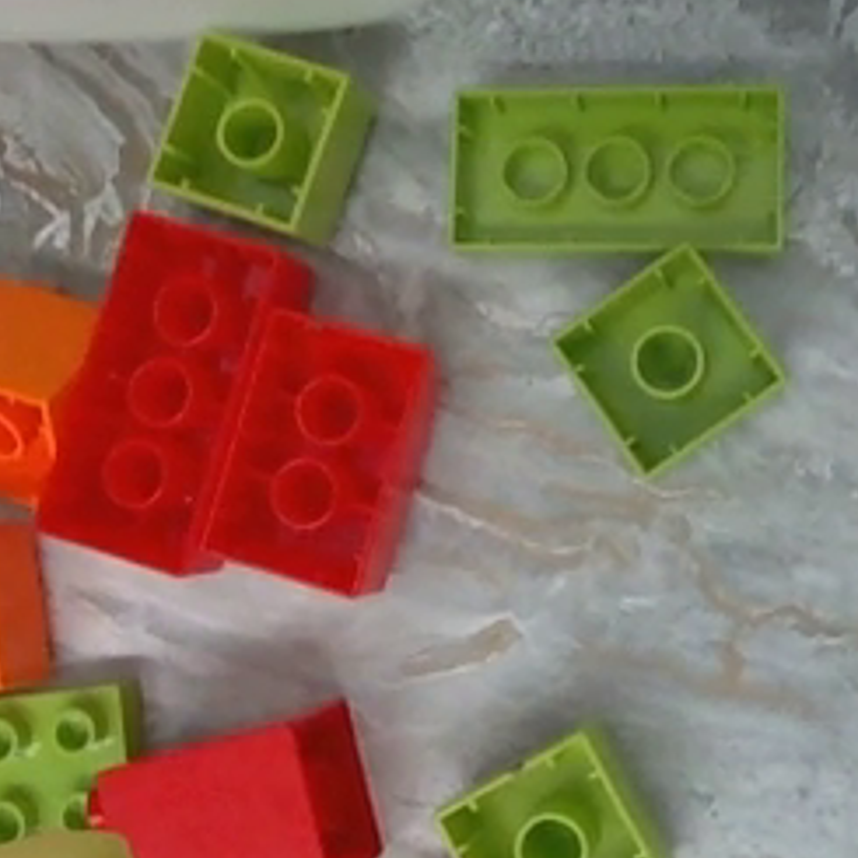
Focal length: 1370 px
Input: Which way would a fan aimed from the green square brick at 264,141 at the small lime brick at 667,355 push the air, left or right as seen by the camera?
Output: Right.
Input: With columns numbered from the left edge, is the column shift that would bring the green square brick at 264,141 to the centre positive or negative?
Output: Positive.
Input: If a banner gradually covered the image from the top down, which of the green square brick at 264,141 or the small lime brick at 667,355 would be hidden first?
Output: The green square brick.
